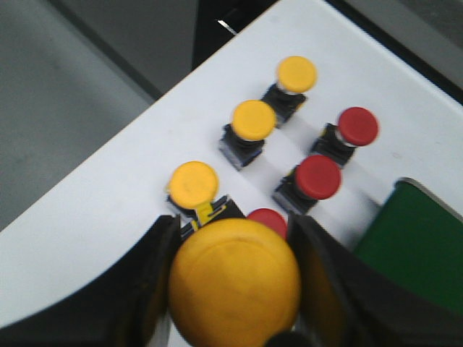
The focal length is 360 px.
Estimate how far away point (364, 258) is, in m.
0.277
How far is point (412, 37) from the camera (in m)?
0.427
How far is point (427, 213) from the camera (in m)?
0.297
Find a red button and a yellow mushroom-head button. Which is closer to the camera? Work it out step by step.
Red button: pixel (357, 124), depth: about 31.3 cm
Yellow mushroom-head button: pixel (193, 184), depth: about 27.2 cm
Comparison: 27.2 < 31.3
Answer: yellow mushroom-head button
